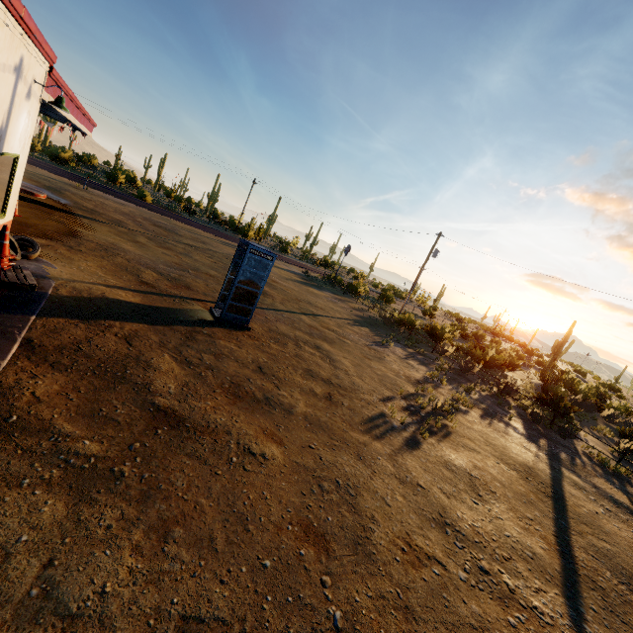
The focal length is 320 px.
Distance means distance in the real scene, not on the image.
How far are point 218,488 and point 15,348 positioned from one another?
4046mm

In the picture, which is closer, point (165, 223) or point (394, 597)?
point (394, 597)

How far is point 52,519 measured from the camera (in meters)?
3.07

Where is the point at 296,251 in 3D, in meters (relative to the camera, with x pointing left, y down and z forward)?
(4.79, -15.30, 74.75)

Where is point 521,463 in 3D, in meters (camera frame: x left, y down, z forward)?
(-6.37, 4.56, 9.83)

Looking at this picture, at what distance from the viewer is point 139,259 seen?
13391mm

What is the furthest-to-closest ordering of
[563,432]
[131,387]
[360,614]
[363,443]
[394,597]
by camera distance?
1. [563,432]
2. [363,443]
3. [131,387]
4. [394,597]
5. [360,614]

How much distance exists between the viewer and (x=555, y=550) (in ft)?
20.5

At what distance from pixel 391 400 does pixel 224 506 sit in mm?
7270

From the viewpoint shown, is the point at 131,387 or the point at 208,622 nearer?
the point at 208,622

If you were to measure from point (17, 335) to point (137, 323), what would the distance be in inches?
97.6

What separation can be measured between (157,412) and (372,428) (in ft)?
16.2

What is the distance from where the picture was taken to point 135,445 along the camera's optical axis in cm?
430

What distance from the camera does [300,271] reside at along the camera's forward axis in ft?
115

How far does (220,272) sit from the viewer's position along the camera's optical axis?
57.9 ft

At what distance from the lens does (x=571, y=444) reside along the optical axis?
14.6 metres

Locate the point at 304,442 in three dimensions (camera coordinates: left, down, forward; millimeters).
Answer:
(237, 2422, 6078)

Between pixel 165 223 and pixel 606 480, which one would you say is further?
pixel 165 223

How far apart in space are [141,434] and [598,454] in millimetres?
19035

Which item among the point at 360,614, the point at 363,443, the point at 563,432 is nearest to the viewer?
the point at 360,614

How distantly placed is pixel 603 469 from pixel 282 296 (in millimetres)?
16767

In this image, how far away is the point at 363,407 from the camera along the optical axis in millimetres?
8719

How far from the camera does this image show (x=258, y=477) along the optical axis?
4.70m
